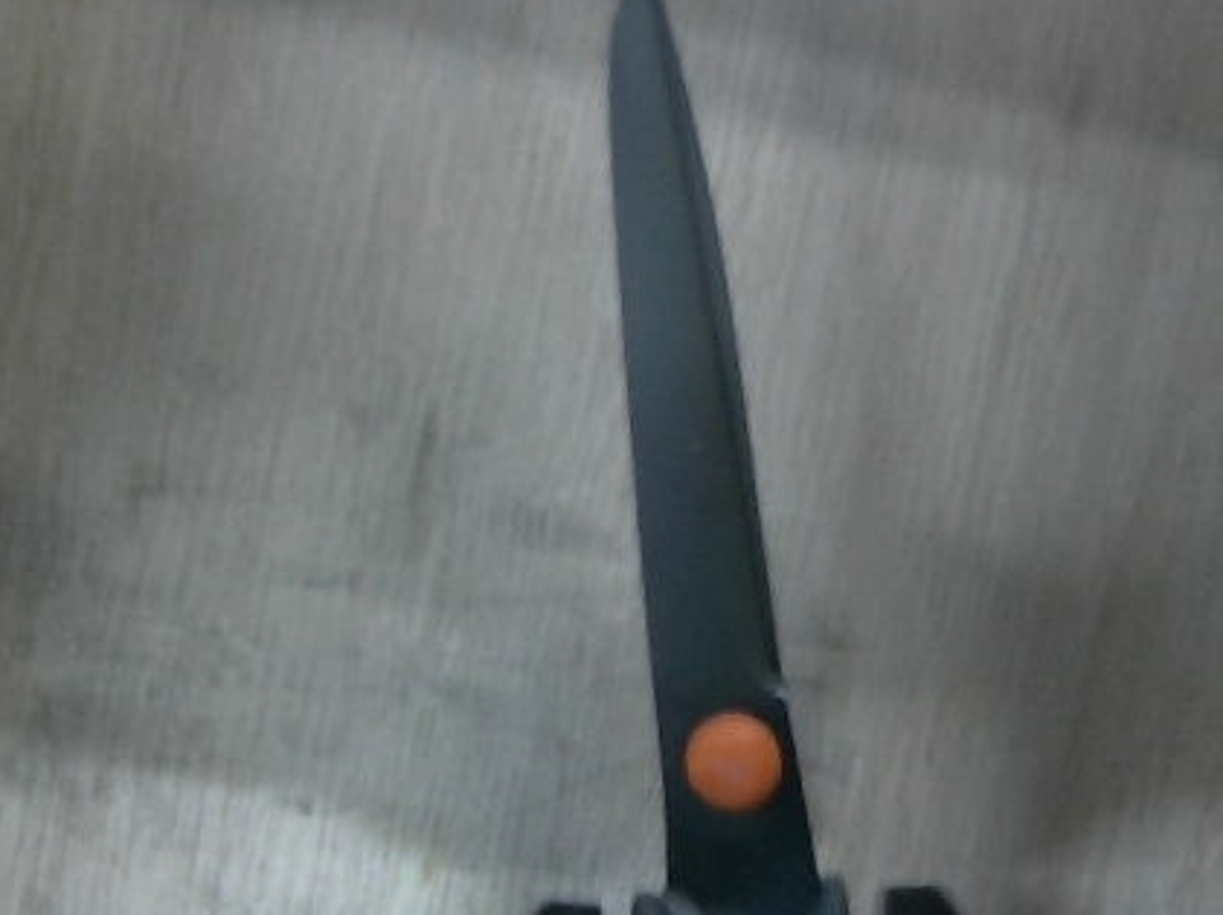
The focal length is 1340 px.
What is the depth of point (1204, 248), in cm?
18.4
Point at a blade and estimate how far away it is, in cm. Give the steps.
Position in the image: (739, 864)
Edges: (633, 467), (748, 450)
Size in pixels = √((748 - 633)² + (467 - 450)²) = 116 px
Physical size ≈ 1.2 cm
Depth = focal length · physical size / size in pixels = 1340 · 1.2 / 116 = 13.9 cm
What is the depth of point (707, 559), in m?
0.14
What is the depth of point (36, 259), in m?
0.16
